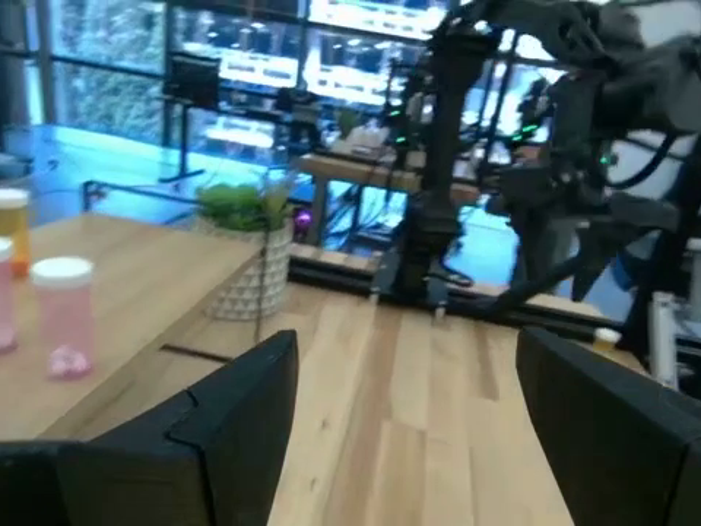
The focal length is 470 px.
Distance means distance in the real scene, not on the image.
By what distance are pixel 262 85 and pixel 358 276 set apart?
346.1cm

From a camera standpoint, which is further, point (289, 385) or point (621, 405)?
point (289, 385)

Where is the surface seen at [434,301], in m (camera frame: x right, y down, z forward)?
(0.133, 0.061, 0.742)

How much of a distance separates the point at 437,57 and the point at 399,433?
494mm

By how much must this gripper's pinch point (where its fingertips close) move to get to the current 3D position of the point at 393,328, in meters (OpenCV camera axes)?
(0.050, 0.075, 0.580)

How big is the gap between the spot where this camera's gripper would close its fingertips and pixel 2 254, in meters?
0.24

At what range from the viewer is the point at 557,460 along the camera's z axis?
87 mm

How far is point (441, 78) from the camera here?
0.66 meters

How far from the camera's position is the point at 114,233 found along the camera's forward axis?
18.28 inches

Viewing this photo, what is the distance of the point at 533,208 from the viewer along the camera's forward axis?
1.518ft

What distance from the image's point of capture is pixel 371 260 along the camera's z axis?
0.91m

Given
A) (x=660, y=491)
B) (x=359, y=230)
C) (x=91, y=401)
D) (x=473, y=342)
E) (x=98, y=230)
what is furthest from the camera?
(x=359, y=230)

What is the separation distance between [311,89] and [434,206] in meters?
3.41

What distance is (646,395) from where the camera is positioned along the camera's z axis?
7.0cm

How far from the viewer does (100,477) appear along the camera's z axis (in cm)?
4.1

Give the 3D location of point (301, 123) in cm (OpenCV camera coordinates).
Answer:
(-39.2, -112.5, 384.2)

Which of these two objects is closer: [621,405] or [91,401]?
[621,405]

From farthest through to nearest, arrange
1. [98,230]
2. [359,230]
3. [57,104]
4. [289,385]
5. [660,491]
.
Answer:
[57,104] > [359,230] > [98,230] > [289,385] > [660,491]

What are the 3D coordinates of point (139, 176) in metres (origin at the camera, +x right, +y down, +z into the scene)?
(-1.731, -0.713, 3.928)

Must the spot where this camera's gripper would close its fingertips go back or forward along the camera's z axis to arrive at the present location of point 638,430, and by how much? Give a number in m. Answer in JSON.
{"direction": "back", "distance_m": 0.045}

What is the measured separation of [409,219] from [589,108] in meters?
0.34

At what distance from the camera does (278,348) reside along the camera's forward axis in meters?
0.09

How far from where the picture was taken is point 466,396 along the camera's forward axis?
1.811 ft

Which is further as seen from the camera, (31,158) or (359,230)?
(31,158)

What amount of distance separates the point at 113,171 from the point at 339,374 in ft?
13.02

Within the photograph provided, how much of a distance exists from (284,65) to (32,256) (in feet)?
12.37

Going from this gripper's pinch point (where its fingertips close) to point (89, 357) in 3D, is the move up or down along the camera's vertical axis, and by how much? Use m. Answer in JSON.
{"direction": "down", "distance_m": 0.032}
